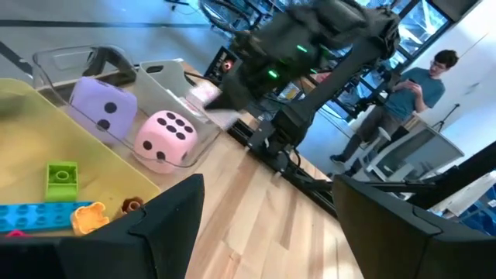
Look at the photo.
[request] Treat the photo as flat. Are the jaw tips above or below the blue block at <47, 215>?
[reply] above
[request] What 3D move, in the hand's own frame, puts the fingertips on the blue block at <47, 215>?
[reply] left by 9.6 in, down by 4.8 in and forward by 5.6 in
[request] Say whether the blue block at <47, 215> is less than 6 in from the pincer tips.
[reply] nope
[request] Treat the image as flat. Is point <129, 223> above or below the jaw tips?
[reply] below
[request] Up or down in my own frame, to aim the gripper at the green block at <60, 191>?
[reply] down
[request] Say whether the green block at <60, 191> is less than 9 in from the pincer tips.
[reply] nope
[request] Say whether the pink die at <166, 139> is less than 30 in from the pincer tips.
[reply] yep
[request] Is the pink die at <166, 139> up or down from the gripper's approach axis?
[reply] down
